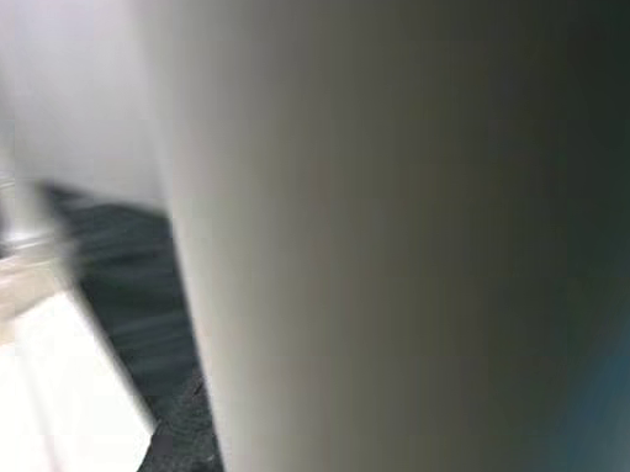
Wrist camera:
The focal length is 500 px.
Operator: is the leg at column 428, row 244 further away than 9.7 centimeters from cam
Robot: No.
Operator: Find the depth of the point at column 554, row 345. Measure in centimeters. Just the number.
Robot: 4.9
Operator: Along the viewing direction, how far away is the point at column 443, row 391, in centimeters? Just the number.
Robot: 5.2
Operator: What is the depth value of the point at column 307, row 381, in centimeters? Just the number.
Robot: 5.6
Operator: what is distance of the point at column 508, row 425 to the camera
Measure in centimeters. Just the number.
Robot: 5.3
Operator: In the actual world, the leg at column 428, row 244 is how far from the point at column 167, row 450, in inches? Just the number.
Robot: 2.0
